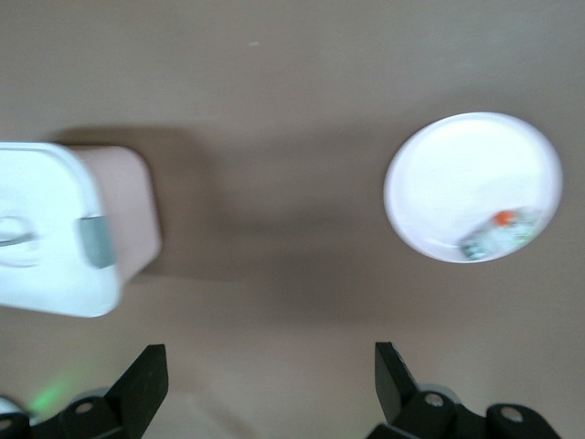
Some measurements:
Camera-to-spot at pixel [293, 140] range in inches? -> 19 inches
Camera-to-spot at pixel [547, 254] range in inches? -> 17 inches
Camera-to-spot at pixel [359, 108] range in inches? -> 17 inches
Camera-to-spot at pixel [440, 398] range in inches? -> 4 inches
Camera-to-spot at pixel [292, 304] range in inches? -> 22 inches
Camera-to-spot at pixel [568, 26] range in inches? -> 14 inches
Give the depth of the spot at pixel [568, 60] relative to the camera. Measure in inches. -> 14 inches
How much is the distance from the spot at pixel [547, 254] to the spot at pixel [293, 140] in inches? -> 14 inches
